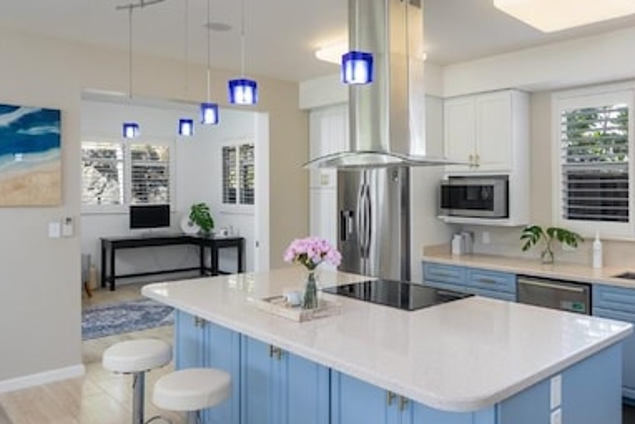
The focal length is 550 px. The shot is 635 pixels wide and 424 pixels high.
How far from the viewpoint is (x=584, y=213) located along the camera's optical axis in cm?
433

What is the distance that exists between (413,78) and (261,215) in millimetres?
2961

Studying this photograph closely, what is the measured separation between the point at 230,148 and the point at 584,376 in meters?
7.81

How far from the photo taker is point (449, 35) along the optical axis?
404cm

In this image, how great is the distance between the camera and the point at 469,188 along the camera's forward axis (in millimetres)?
4749

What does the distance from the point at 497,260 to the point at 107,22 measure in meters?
3.49

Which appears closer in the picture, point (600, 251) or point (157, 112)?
point (600, 251)

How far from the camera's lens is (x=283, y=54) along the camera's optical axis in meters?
4.75

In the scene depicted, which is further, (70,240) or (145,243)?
(145,243)

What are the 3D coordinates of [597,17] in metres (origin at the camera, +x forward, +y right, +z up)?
(3.15, 1.66, 1.15)

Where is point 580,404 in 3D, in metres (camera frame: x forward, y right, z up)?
(2.00, 1.03, -0.75)

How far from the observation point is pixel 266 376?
8.96 feet

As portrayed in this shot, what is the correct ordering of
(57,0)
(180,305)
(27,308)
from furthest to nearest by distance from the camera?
(27,308) → (57,0) → (180,305)

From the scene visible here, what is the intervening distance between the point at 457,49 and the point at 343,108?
1470 mm

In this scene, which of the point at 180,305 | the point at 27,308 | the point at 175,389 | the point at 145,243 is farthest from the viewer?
the point at 145,243

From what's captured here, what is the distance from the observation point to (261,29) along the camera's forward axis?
13.4 feet

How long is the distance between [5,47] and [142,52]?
94 cm

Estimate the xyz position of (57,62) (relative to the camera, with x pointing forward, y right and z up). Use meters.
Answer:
(4.59, -1.95, 1.13)

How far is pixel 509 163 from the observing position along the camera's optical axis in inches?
178

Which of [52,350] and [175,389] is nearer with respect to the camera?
[175,389]

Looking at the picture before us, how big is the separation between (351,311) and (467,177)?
2.55 m

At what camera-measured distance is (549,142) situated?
15.0 ft

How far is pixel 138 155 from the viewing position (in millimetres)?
9216
